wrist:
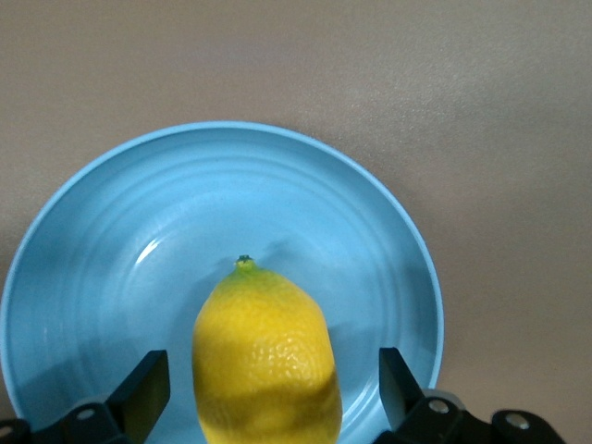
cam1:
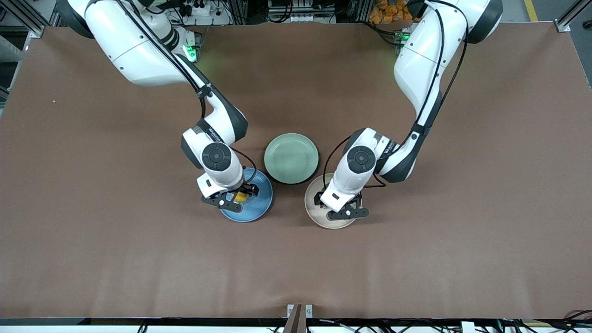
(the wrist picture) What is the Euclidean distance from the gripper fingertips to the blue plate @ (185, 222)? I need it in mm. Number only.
73

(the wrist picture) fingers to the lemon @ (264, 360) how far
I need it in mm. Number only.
42

